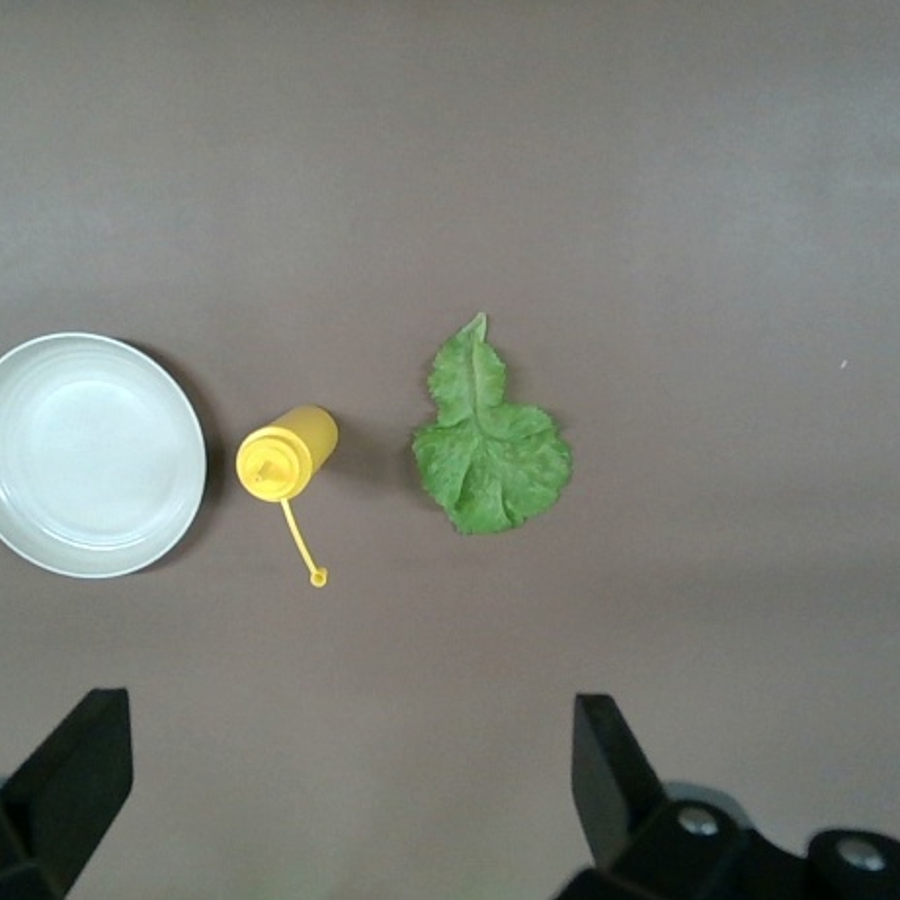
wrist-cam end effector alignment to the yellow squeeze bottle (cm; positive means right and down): [-6.4, -1.3]
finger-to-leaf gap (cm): 43.2
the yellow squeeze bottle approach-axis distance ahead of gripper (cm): 29.5
